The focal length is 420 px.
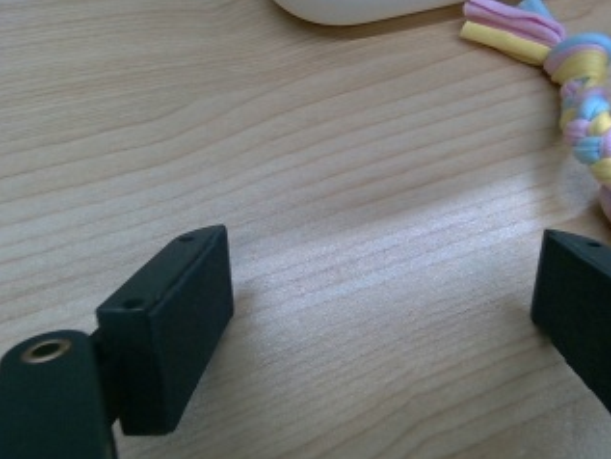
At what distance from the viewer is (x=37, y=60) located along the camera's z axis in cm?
15.5

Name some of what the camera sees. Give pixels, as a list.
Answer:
- rope (581, 85)

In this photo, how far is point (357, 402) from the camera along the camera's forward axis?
9.3 centimetres

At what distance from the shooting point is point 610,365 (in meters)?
0.065

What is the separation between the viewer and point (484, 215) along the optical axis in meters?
0.113

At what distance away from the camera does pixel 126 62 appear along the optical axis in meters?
0.152

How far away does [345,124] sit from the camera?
0.432 feet

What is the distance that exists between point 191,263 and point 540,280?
7.0cm

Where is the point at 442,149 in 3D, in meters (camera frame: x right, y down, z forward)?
(0.042, -0.024, 0.125)

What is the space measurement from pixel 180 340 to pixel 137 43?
0.418 ft

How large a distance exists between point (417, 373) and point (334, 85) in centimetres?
9.5

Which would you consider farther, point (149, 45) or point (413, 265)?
point (149, 45)

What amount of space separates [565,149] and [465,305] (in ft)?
0.207

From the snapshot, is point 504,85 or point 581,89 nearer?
point 581,89

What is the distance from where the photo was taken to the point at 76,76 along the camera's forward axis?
0.491ft

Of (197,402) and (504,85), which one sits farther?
(504,85)

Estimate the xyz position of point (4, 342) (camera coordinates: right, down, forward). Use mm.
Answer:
(-71, 27, 106)

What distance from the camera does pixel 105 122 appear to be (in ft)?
0.454
